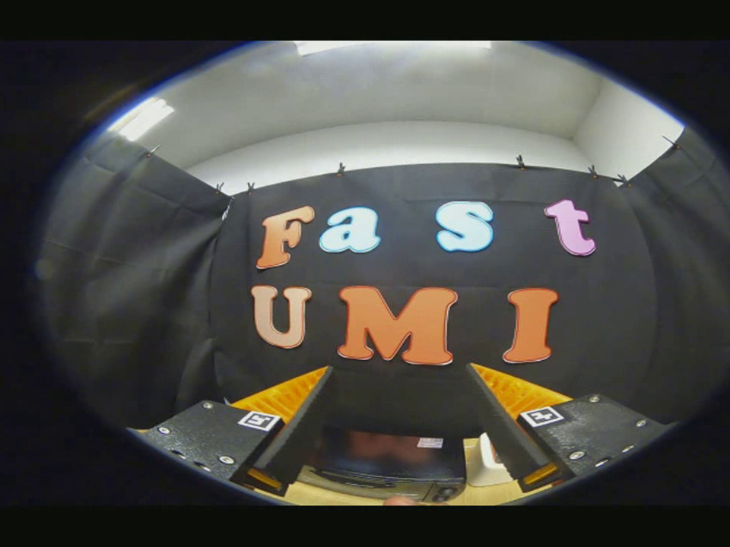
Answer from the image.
The camera sees point x=386, y=425 at a depth of 62.1 cm.
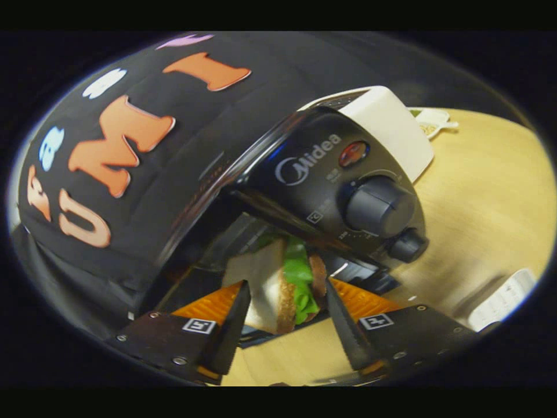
The camera sees point x=257, y=346 at a depth of 23.9 cm.
